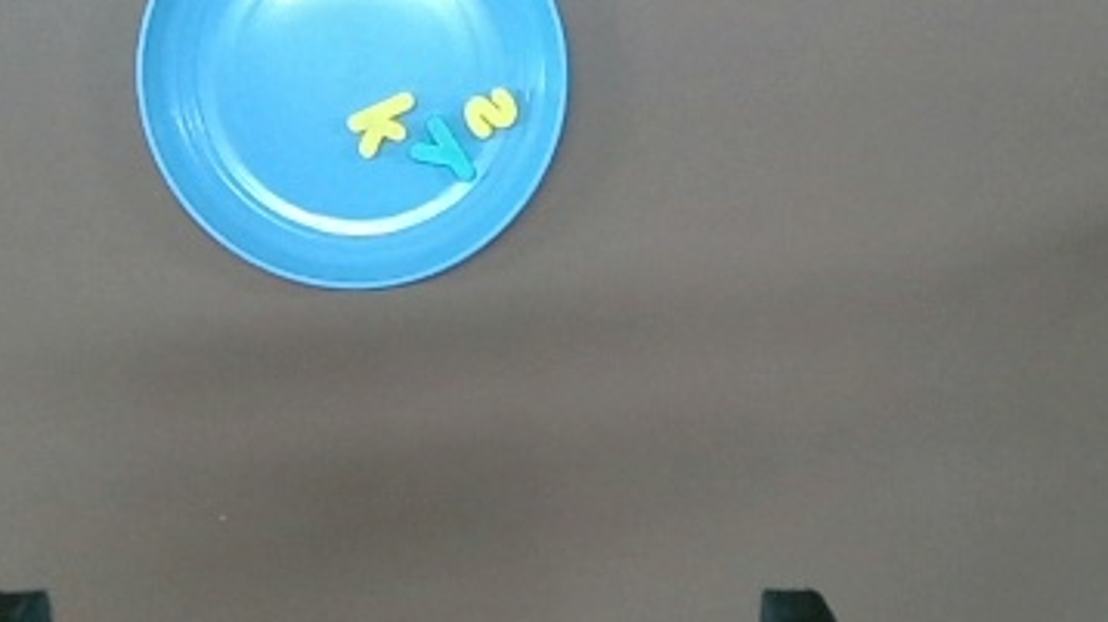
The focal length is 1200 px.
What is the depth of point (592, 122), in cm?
58.5
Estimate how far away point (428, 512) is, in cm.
60.2
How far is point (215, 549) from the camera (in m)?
0.599
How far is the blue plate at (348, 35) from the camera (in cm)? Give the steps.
Actual span ≈ 19.6 cm
Edges: (140, 74), (564, 74)
Span in pixels = 564 − 140 = 424 px
Distance = focal length × actual span / span in pixels = 1200 × 19.6 / 424 = 55.5 cm
